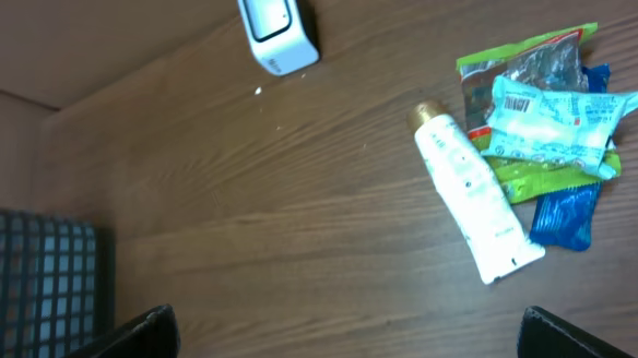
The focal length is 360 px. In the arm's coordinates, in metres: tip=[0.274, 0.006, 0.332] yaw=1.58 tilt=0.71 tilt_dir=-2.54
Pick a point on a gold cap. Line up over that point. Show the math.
Gold cap: at (428, 109)
Spot straight below the gripper: (477, 266)
Offset right in the image ≈ -0.044 m
Offset up in the image ≈ 0.177 m
Image right, in the arm's axes = (cos(yaw), sin(yaw)) = (cos(1.58), sin(1.58)) = (-0.009, 1.000)
Image up, in the arm's axes = (-sin(yaw), cos(yaw)) = (-1.000, -0.009)
Move = offset right · image right + offset up · image up = -0.044 · (-0.009, 1.000) + 0.177 · (-1.000, -0.009) = (-0.177, -0.046) m
New position = tip + move = (0.274, 0.006) + (-0.177, -0.046) = (0.097, -0.040) m
Length of the move = √((-0.177)² + (-0.046)²) = 0.183 m
Lined up before the move (within 0.02 m)? 0.183 ≥ 0.02, so no
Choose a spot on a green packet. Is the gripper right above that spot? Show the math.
Green packet: at (530, 179)
Spot straight below the gripper: (477, 266)
Offset right in the image ≈ 0.056 m
Offset up in the image ≈ 0.090 m
Image right, in the arm's axes = (cos(yaw), sin(yaw)) = (cos(1.58), sin(1.58)) = (-0.009, 1.000)
Image up, in the arm's axes = (-sin(yaw), cos(yaw)) = (-1.000, -0.009)
Move = offset right · image right + offset up · image up = 0.056 · (-0.009, 1.000) + 0.090 · (-1.000, -0.009) = (-0.091, 0.055) m
New position = tip + move = (0.274, 0.006) + (-0.091, 0.055) = (0.183, 0.061) m
Length of the move = √((-0.091)² + 0.055²) = 0.106 m
Lined up (within 0.02 m)? 0.106 ≥ 0.02, so no
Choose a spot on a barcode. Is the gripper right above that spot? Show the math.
Barcode: at (518, 104)
Spot straight below the gripper: (477, 266)
Offset right in the image ≈ 0.048 m
Offset up in the image ≈ 0.158 m
Image right, in the arm's axes = (cos(yaw), sin(yaw)) = (cos(1.58), sin(1.58)) = (-0.009, 1.000)
Image up, in the arm's axes = (-sin(yaw), cos(yaw)) = (-1.000, -0.009)
Move = offset right · image right + offset up · image up = 0.048 · (-0.009, 1.000) + 0.158 · (-1.000, -0.009) = (-0.158, 0.047) m
New position = tip + move = (0.274, 0.006) + (-0.158, 0.047) = (0.116, 0.053) m
Length of the move = √((-0.158)² + 0.047²) = 0.165 m
Lined up (within 0.02 m)? 0.165 ≥ 0.02, so no
